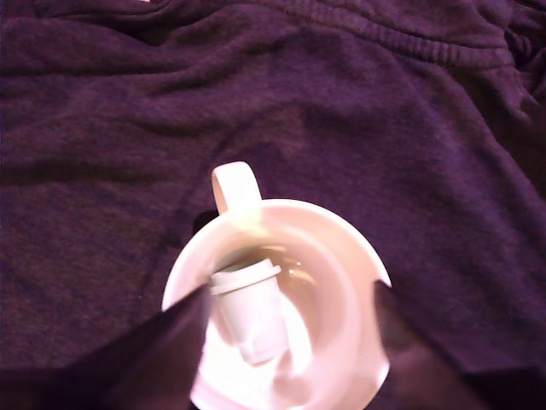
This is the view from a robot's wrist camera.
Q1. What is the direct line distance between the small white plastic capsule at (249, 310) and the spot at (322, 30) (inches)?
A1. 6.7

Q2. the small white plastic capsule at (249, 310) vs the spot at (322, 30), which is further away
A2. spot at (322, 30)

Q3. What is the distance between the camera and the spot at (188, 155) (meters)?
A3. 0.218

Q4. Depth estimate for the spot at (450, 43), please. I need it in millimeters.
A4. 226

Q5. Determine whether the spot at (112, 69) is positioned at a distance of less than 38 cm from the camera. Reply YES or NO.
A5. YES.

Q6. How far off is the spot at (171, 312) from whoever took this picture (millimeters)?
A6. 106

